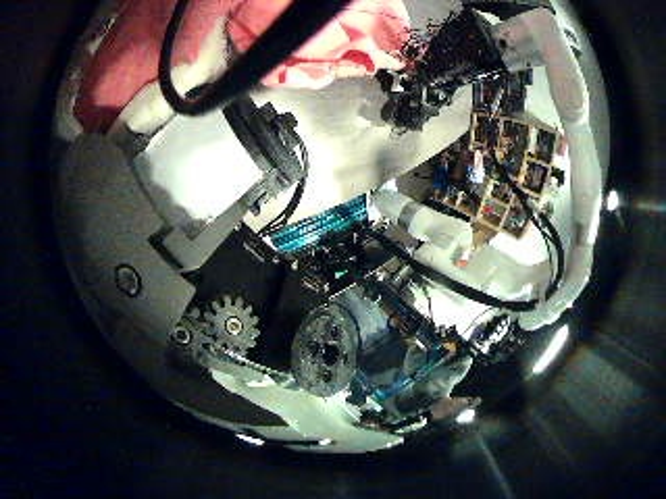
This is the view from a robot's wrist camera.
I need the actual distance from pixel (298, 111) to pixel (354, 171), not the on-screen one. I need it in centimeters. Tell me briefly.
Around 17.4 cm, point to point.
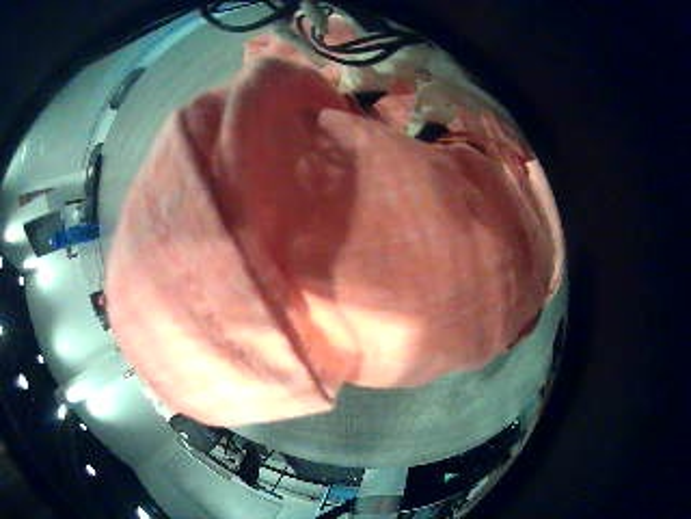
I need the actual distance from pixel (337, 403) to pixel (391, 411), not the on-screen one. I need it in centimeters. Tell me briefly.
Around 4.5 cm, point to point.
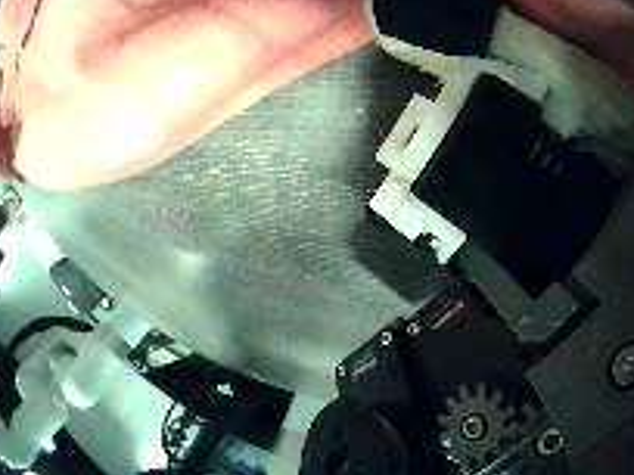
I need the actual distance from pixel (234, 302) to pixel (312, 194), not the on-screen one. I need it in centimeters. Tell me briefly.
Around 11.0 cm, point to point.
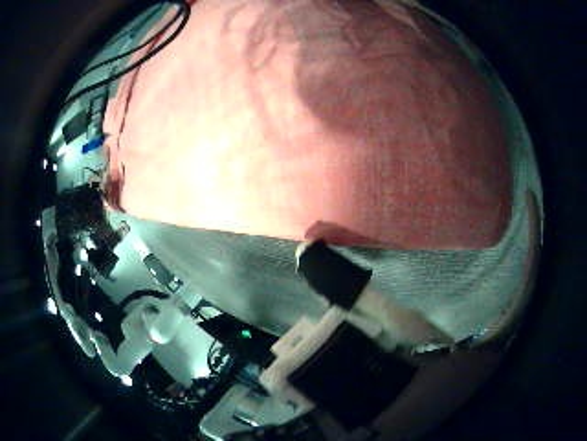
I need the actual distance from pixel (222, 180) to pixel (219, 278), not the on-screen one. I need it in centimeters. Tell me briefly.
Around 15.2 cm, point to point.
